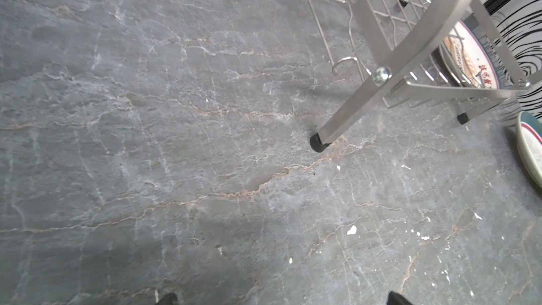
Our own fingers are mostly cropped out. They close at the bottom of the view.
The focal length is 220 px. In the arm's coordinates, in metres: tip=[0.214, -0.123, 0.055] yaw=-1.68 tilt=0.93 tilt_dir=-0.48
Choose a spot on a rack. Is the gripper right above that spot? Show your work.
Rack: at (411, 55)
Spot straight below the gripper: (245, 294)
Offset right in the picture ~ 0.053 m
Offset up in the picture ~ 0.110 m
Picture right, in the arm's axes = (cos(yaw), sin(yaw)) = (cos(-1.68), sin(-1.68)) = (-0.109, -0.994)
Picture up, in the arm's axes = (-sin(yaw), cos(yaw)) = (0.994, -0.109)
Move = offset right * picture right + offset up * picture up = 0.053 * (-0.109, -0.994) + 0.110 * (0.994, -0.109) = (0.104, -0.065) m
Target = tip + move = (0.214, -0.123) + (0.104, -0.065) = (0.318, -0.188) m
Distance to move = sqrt(0.104**2 + (-0.065)**2) = 0.123 m
Lined up (within 0.02 m)? 0.123 >= 0.02, so no
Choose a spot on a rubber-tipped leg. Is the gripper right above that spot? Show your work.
Rubber-tipped leg: at (318, 146)
Spot straight below the gripper: (245, 294)
Offset right in the picture ~ 0.060 m
Offset up in the picture ~ 0.109 m
Picture right, in the arm's axes = (cos(yaw), sin(yaw)) = (cos(-1.68), sin(-1.68)) = (-0.109, -0.994)
Picture up, in the arm's axes = (-sin(yaw), cos(yaw)) = (0.994, -0.109)
Move = offset right * picture right + offset up * picture up = 0.060 * (-0.109, -0.994) + 0.109 * (0.994, -0.109) = (0.102, -0.072) m
Target = tip + move = (0.214, -0.123) + (0.102, -0.072) = (0.316, -0.195) m
Distance to move = sqrt(0.102**2 + (-0.072)**2) = 0.125 m
Lined up (within 0.02 m)? 0.125 >= 0.02, so no
